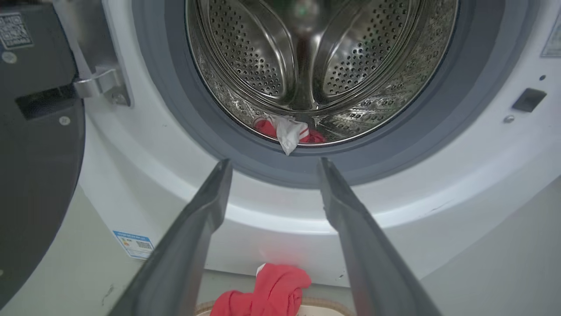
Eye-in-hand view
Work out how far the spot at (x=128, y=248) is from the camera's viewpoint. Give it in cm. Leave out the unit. 43.7
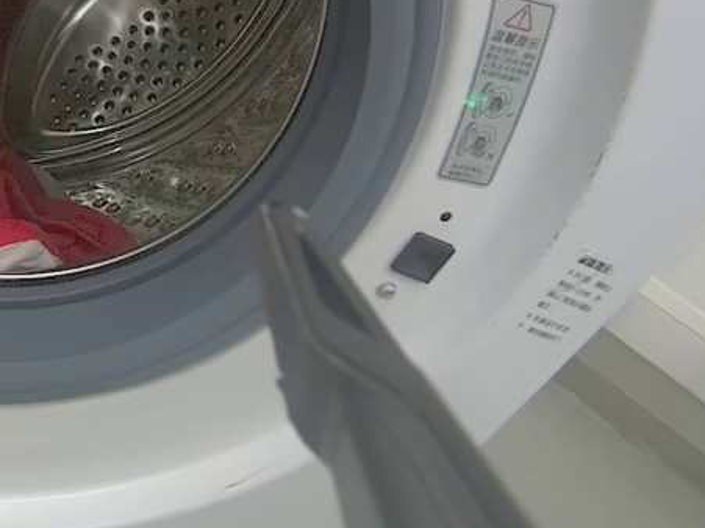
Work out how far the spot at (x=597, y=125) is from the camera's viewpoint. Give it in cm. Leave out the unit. 35.1
